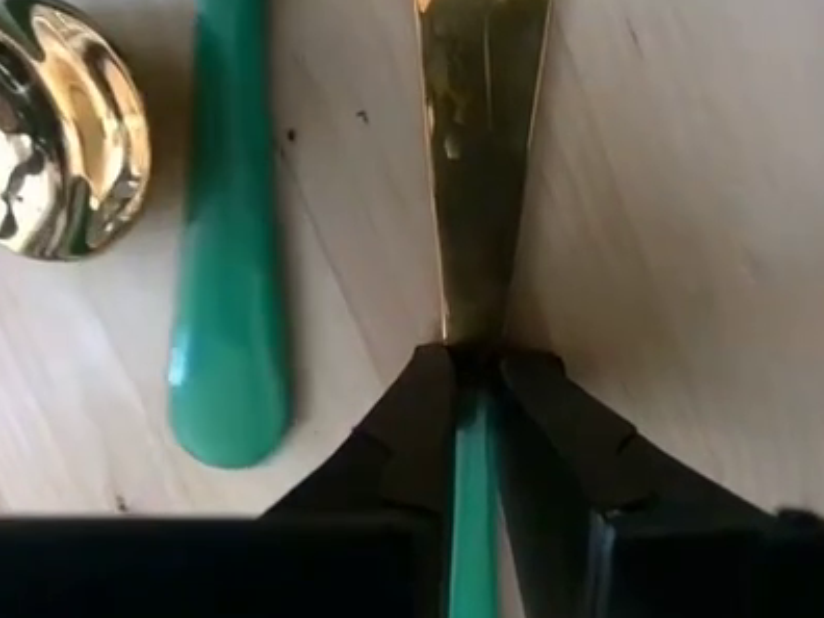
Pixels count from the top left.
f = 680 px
- After turning this image a quarter turn counterclockwise, is the teal handle at (473, 506) above or below the gold spoon at (30, 119)?
- above
- Suppose the camera faces due south. Is the gold spoon at (30, 119) on the east or west side of the gold blade at (479, 111)?
- east
